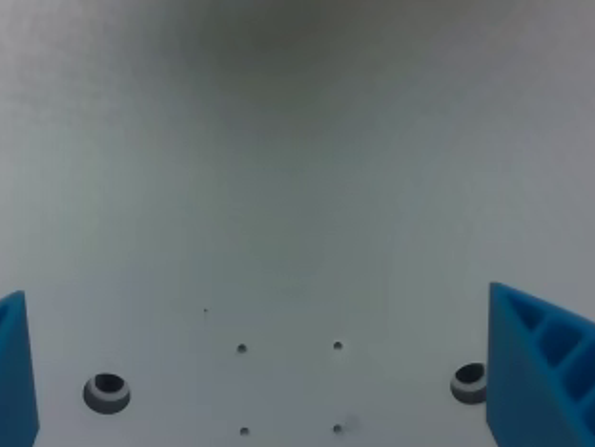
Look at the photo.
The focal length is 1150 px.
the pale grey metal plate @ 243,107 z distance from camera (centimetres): 30.5
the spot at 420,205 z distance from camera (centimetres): 32.0
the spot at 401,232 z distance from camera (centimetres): 32.3
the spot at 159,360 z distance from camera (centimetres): 33.6
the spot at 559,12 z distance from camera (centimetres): 29.9
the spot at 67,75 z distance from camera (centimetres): 29.9
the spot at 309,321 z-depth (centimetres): 33.3
